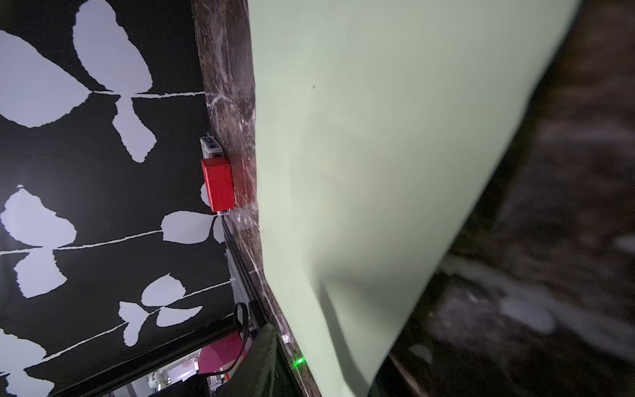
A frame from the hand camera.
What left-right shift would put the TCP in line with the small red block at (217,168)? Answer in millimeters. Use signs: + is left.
117

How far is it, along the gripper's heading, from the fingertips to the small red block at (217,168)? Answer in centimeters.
19.0

